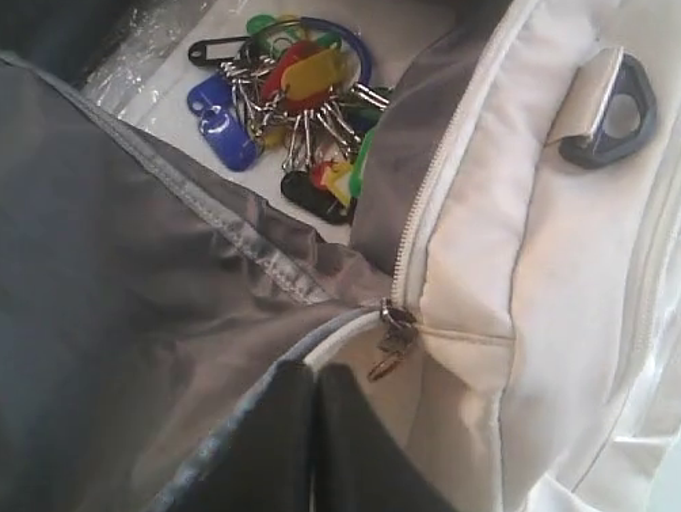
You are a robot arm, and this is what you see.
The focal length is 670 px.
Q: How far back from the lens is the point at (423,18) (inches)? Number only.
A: 17.1
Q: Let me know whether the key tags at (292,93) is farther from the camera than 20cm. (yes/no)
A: Yes
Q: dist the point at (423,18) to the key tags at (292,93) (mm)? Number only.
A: 100
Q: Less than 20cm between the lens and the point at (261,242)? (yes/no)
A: No
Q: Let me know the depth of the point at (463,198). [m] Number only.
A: 0.236
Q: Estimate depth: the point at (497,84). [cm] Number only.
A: 25.0
